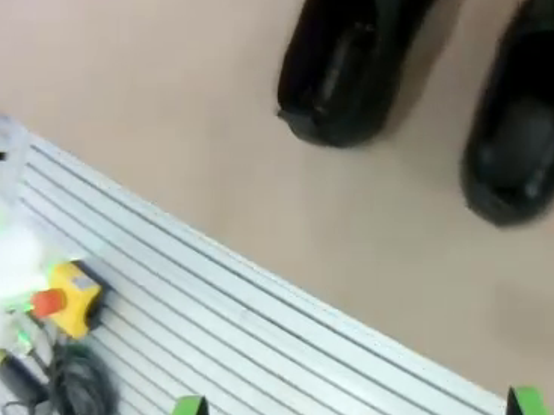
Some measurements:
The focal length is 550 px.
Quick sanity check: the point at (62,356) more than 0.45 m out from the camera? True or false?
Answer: True.
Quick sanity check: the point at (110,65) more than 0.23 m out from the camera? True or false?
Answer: True.
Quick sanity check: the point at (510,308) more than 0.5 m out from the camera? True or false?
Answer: False.
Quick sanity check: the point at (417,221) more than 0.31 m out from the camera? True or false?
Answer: True.
